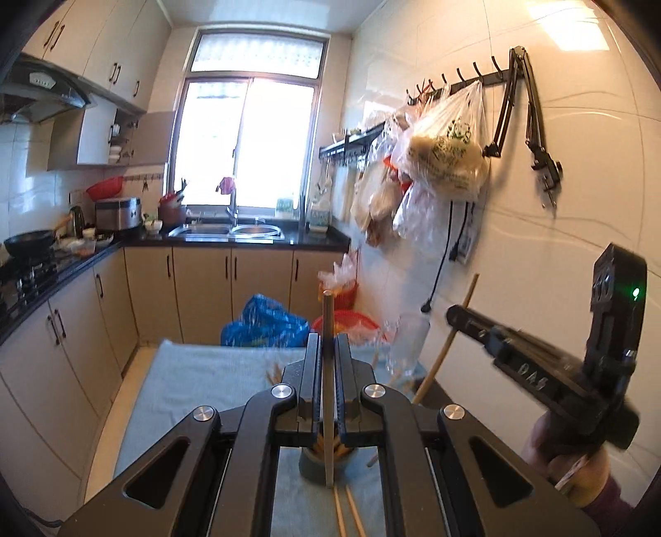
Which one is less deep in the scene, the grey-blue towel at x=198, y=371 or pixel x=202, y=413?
pixel x=202, y=413
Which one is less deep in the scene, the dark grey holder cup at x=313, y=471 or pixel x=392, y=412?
pixel x=392, y=412
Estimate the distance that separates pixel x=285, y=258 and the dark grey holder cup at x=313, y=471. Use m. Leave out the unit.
1.286
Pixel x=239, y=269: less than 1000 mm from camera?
No
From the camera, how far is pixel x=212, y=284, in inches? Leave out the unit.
56.0
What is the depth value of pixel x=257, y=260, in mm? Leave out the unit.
1456
